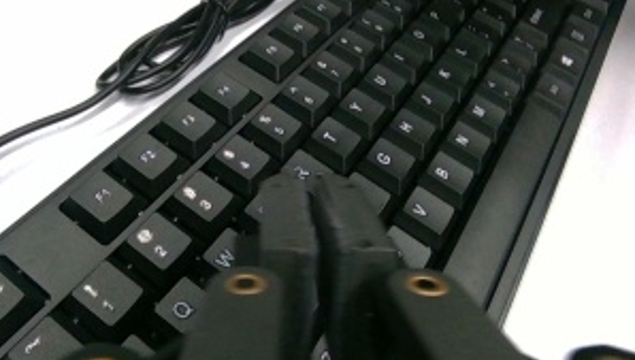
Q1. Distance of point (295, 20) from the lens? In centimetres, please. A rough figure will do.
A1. Close to 19 cm.

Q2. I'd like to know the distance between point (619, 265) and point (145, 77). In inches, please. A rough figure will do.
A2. approx 7 in

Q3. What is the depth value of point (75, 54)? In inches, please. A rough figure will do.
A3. Roughly 7 in.

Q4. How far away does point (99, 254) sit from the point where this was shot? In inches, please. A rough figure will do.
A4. Maybe 5 in.

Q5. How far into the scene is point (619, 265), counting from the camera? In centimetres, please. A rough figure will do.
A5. Looks like 18 cm.

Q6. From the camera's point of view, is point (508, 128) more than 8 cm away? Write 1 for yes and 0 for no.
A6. 1

